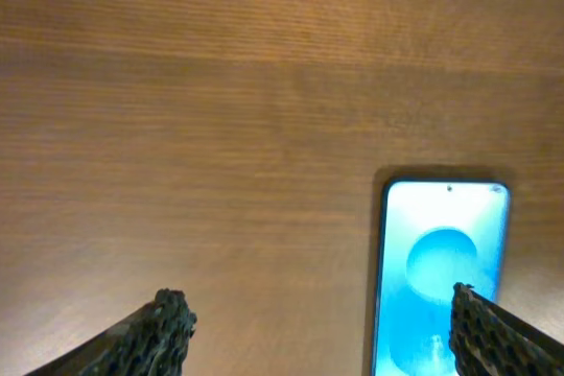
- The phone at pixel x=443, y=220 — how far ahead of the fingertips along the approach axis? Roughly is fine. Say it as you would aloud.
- eighty-nine millimetres
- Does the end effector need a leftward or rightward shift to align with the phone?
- right
